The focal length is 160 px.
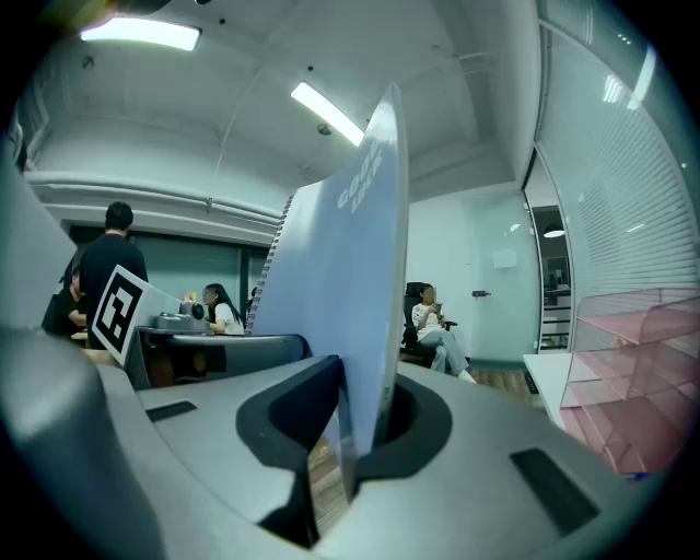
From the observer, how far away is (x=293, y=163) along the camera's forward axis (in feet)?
8.07

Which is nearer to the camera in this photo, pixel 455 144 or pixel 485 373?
pixel 485 373

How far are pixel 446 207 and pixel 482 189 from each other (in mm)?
572

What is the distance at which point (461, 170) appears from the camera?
1.96 metres

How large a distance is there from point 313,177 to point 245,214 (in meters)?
1.63

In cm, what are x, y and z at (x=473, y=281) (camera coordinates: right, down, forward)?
(154.3, 7.8, 180.3)

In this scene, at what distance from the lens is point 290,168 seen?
242.2 cm

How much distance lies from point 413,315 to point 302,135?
295.8 cm

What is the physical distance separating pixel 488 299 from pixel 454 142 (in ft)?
7.99

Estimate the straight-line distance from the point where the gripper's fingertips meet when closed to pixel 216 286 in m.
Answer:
1.64

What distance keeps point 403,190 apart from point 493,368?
252.2cm

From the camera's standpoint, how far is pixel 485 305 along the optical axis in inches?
65.89

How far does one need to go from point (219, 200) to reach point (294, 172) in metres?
1.64

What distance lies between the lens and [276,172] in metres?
2.25

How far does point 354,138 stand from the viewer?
1.51m

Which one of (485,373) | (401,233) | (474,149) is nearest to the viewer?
(401,233)

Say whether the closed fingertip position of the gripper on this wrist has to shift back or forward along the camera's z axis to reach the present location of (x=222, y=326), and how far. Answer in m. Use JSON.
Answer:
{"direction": "forward", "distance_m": 0.994}

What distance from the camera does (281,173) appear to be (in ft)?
7.60

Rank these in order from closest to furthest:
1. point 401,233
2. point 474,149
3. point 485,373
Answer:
1. point 401,233
2. point 485,373
3. point 474,149

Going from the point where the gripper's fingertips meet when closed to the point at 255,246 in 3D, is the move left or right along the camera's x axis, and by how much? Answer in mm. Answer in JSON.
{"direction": "left", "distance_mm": 1366}

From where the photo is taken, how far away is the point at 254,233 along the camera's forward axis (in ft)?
6.45

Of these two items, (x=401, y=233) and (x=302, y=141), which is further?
(x=302, y=141)

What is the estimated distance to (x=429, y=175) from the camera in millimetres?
2292

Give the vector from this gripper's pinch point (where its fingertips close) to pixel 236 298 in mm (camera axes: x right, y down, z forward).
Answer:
(-1524, 252, 1849)

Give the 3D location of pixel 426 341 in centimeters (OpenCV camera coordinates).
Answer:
(79.7, 70.3, 158.9)

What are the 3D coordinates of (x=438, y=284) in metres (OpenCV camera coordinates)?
(1.201, 0.130, 2.112)
